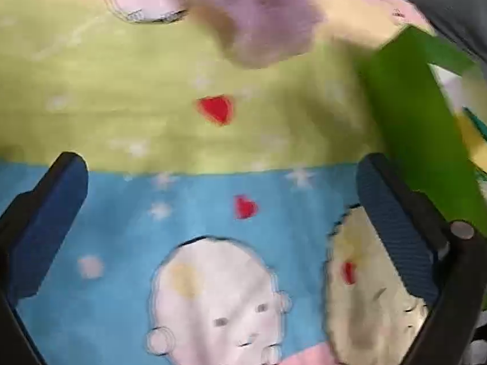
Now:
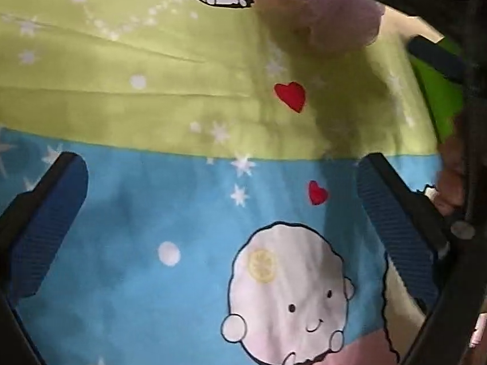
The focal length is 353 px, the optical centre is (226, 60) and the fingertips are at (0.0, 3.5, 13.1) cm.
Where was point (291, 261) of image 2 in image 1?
[217, 275]
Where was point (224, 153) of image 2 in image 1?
[146, 168]
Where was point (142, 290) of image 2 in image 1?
[66, 302]
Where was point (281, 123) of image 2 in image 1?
[206, 137]
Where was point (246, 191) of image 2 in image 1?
[168, 206]
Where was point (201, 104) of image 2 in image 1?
[123, 121]
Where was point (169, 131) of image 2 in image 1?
[90, 148]
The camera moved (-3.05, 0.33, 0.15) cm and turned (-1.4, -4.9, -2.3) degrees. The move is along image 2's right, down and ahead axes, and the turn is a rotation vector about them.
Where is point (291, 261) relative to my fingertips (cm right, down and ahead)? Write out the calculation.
Match in image 1: (217, 275)
Lens distortion: too large to triangulate
Depth by eye ≈ 16.8 cm
Right of the camera ≈ 3.5 cm
Down from the camera ≈ 11.0 cm
From the fingertips = (right, down, depth) − fingertips = (3.5, 11.0, 16.8) − (0.0, 3.5, 13.1) = (3.5, 7.5, 3.7) cm
Would closing now pinch that exact spot? no
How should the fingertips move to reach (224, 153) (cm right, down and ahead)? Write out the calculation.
Match in image 1: (146, 168)
Lens distortion: too large to triangulate
Depth by eye ≈ 19.0 cm
Right of the camera = (x − centre x) × depth / focal length = (224 − 226) × 19.0 / 353 = -0.1 cm
Down from the camera = (y − centre y) × depth / focal length = (153 − 60) × 19.0 / 353 = 5.0 cm
From the fingertips = (right, down, depth) − fingertips = (-0.1, 5.0, 19.0) − (0.0, 3.5, 13.1) = (-0.1, 1.5, 5.9) cm
Would closing now pinch that exact spot? no
